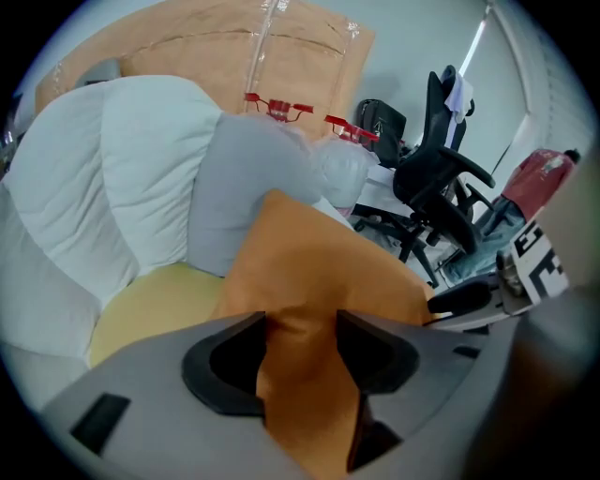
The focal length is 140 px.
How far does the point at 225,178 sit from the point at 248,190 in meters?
0.046

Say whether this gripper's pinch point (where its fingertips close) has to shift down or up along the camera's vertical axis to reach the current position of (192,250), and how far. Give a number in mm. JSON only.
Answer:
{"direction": "up", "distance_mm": 32}

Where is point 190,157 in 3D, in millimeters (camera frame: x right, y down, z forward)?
(-190, -140, 182)

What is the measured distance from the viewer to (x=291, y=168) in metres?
0.254

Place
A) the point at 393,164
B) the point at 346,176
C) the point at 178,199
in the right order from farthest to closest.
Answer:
the point at 393,164
the point at 346,176
the point at 178,199

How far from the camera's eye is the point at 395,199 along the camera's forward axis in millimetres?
939

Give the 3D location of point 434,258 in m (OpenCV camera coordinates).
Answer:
(1.251, 0.174, 1.051)

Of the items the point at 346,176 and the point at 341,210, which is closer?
the point at 346,176

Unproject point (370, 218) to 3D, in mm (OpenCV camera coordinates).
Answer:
(518, -162, 1012)

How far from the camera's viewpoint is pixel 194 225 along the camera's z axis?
225 mm

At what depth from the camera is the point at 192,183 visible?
203 millimetres

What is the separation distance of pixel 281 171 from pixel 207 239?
188mm

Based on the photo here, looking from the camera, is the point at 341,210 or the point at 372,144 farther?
the point at 372,144

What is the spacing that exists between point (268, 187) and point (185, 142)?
16.7 centimetres

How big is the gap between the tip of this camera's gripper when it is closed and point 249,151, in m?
0.258

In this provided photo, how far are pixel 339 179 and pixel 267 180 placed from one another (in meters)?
0.307

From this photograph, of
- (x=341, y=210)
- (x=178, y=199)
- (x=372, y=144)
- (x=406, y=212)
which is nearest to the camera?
(x=178, y=199)

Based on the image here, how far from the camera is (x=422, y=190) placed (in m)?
0.443

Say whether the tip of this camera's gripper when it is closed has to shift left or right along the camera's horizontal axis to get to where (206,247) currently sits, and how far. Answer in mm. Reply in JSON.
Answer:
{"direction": "left", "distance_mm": 190}

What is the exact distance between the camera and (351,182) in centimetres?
47.5

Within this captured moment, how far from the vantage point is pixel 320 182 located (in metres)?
0.447

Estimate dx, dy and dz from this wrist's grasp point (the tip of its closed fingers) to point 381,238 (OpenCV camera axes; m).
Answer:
(0.524, -0.063, 0.780)

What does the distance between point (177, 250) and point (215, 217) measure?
0.118 m

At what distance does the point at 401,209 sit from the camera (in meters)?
1.011

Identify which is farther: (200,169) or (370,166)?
(370,166)

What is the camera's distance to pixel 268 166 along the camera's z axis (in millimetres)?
234

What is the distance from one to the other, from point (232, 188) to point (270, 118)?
247mm
